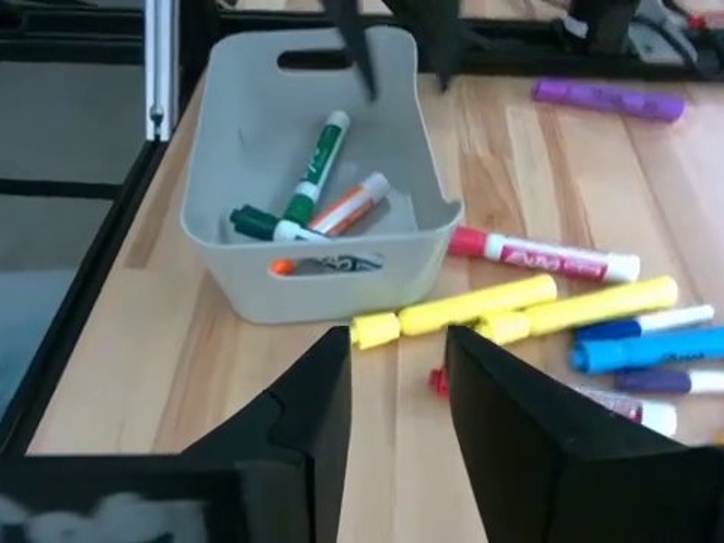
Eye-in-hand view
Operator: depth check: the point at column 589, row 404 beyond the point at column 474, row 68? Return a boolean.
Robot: False
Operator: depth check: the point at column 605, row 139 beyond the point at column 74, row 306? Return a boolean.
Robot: True
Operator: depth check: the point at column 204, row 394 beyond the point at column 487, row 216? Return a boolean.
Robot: False
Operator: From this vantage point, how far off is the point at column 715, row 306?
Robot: The camera is separated from the point at column 715, row 306 by 299 mm.
